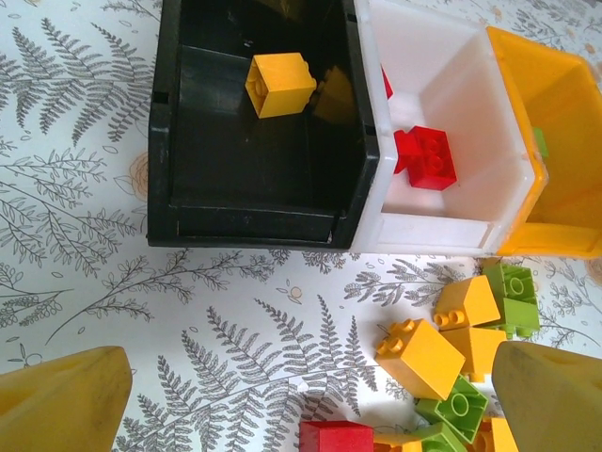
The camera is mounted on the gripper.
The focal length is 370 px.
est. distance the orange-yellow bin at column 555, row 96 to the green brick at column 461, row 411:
31 cm
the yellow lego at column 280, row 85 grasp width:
5 cm
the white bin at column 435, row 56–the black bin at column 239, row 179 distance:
20 cm
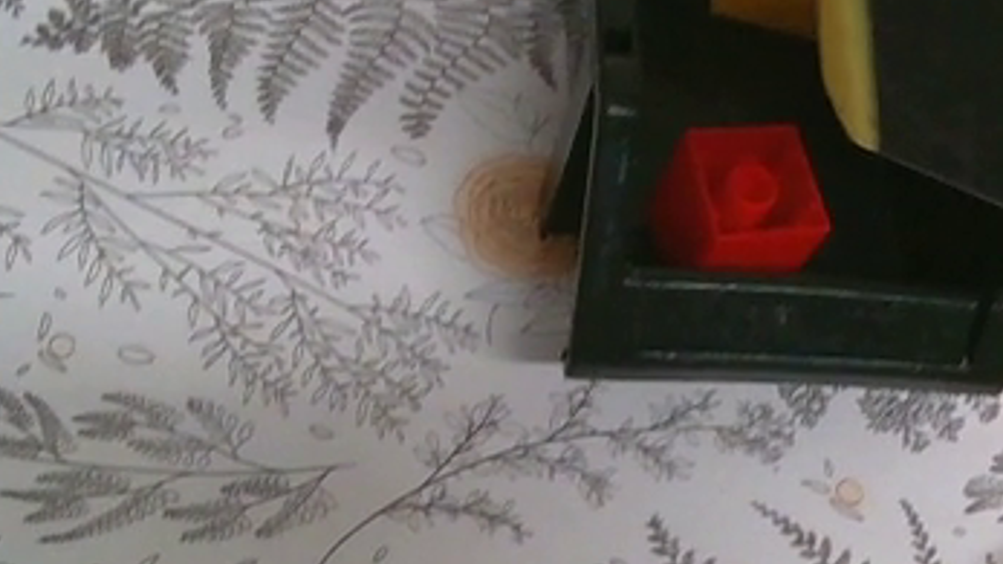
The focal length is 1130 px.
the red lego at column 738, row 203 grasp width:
4 cm
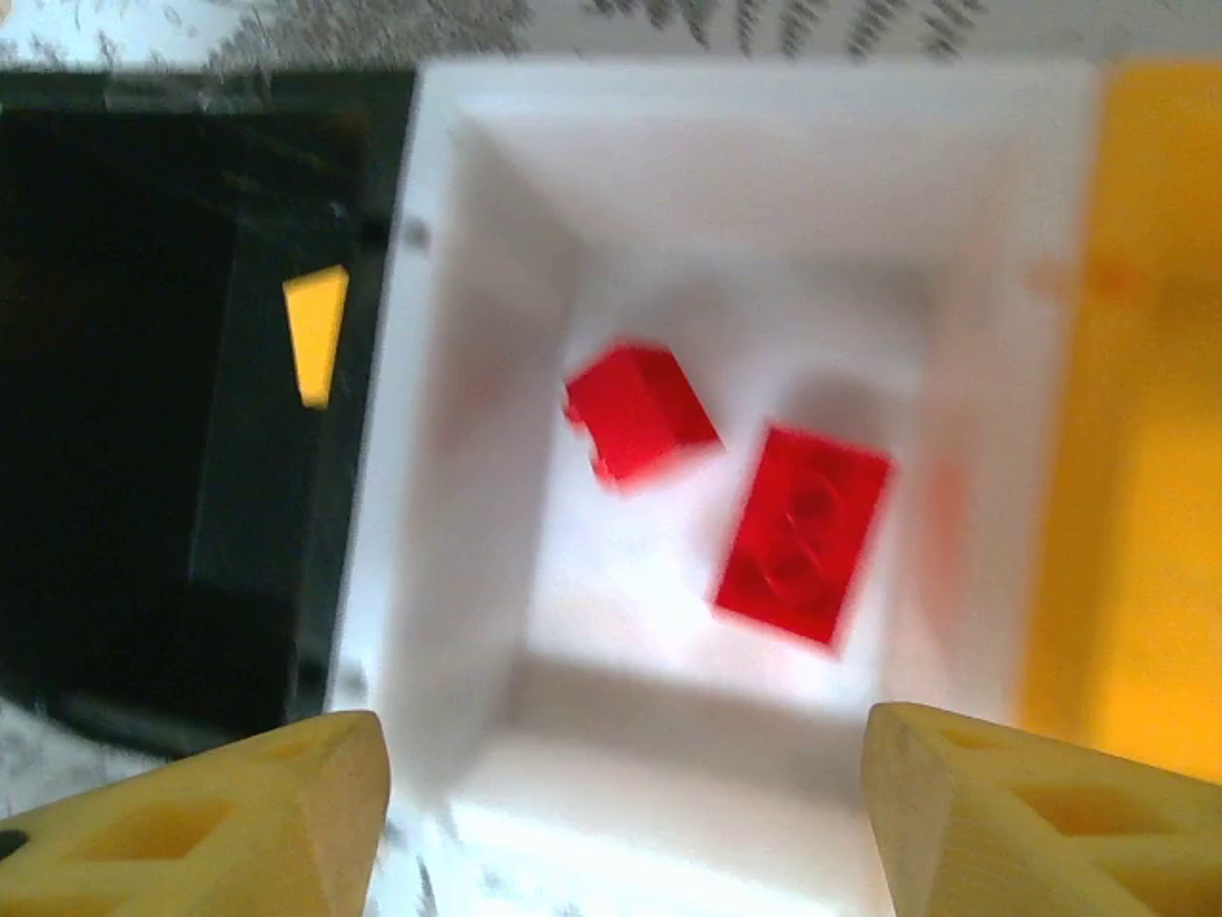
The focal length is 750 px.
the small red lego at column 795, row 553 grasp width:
3 cm
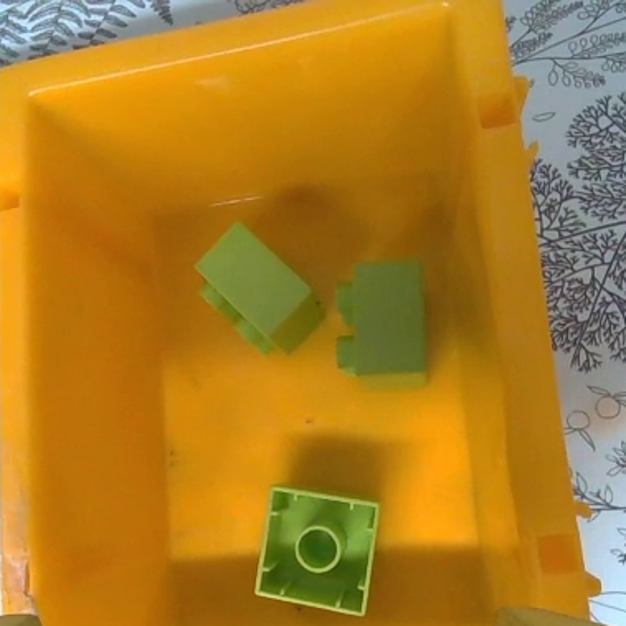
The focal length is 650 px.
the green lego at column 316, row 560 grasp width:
3 cm
